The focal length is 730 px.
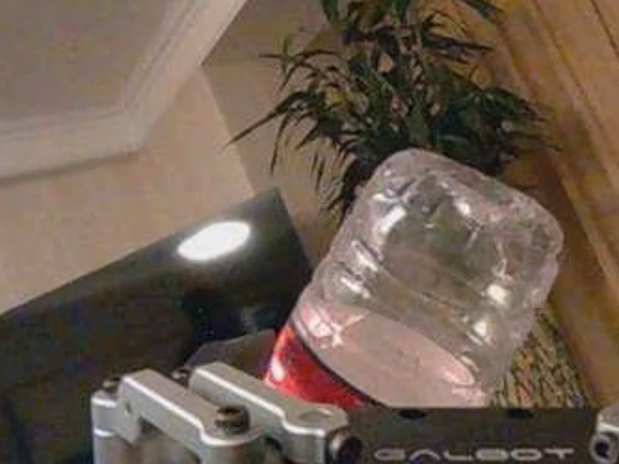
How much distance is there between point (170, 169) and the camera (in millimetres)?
3410

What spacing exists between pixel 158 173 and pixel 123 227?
0.984ft

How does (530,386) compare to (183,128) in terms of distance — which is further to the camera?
(183,128)

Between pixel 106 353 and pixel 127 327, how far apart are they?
0.103 m

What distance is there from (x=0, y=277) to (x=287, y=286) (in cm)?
141.2

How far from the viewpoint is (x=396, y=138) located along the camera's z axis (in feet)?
7.034

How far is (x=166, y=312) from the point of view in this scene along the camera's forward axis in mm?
2579

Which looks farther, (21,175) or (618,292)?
(21,175)

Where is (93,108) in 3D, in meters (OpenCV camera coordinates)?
(-0.997, -0.587, 3.551)

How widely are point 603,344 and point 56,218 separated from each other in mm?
2404

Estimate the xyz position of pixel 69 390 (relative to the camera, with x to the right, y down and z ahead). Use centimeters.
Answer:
(-76.4, 51.1, 253.2)

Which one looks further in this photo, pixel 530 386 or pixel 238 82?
pixel 238 82

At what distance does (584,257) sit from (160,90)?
194.0 centimetres

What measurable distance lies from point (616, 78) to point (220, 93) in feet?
5.035

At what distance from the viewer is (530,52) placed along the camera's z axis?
8.486 feet

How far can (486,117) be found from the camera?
209.1 centimetres

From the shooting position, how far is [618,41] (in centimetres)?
228.3

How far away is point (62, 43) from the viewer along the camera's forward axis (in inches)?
113.10

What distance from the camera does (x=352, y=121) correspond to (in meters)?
2.212

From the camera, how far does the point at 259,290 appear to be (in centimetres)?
257.8

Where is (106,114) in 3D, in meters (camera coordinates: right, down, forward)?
(-0.946, -0.567, 3.583)
